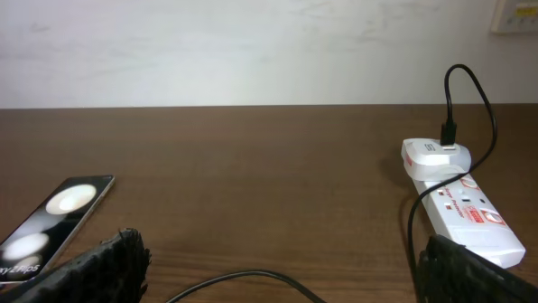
Looking down the gripper's axis, the fingertips are behind the phone by 0.164 m.
With the gripper as reference, the phone sits to the left.
